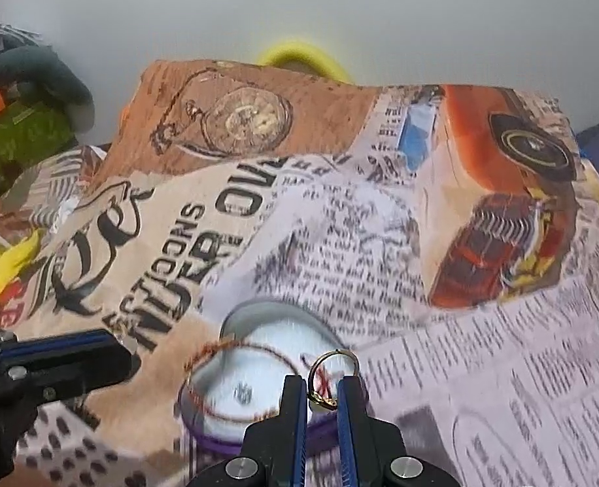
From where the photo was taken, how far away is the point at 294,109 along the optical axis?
0.561 metres

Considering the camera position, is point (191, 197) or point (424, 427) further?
point (191, 197)

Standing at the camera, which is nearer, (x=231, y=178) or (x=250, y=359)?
(x=250, y=359)

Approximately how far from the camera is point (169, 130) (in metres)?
0.569

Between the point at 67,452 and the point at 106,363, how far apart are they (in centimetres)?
11.2

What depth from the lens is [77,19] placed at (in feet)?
4.156

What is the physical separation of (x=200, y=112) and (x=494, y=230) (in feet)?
1.432

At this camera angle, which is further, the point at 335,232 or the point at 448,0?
the point at 448,0

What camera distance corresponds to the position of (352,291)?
27.8 cm

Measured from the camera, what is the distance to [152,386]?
0.231m

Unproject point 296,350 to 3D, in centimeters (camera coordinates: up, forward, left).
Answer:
(-6.2, 23.1, 0.2)

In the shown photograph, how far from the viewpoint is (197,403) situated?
203 mm

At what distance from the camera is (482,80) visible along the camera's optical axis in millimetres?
1188

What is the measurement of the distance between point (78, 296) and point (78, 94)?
5.010ft

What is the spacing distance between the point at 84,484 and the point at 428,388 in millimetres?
203

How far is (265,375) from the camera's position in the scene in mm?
219

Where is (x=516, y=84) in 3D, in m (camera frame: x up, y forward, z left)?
(0.562, 1.163, -0.723)

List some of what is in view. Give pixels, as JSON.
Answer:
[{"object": "gold ring-shaped earring", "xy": [330, 363]}, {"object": "red thread bracelet", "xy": [222, 354]}]
